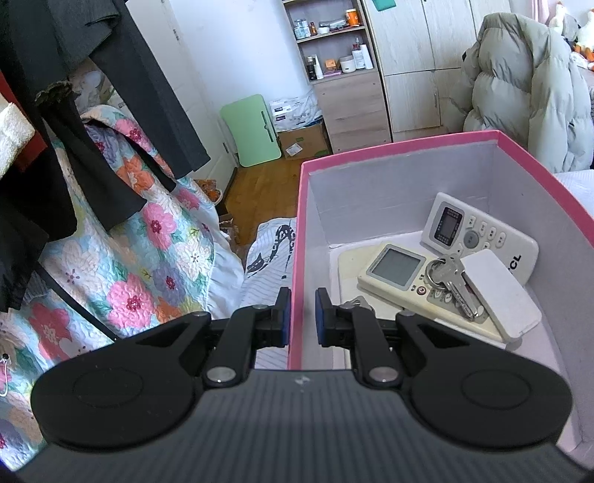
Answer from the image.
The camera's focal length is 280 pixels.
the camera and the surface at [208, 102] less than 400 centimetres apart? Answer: yes
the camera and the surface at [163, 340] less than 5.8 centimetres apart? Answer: no
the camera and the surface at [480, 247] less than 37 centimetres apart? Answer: yes
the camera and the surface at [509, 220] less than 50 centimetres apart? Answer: yes
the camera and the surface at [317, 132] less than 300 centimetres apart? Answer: yes
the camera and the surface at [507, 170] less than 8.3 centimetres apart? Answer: no
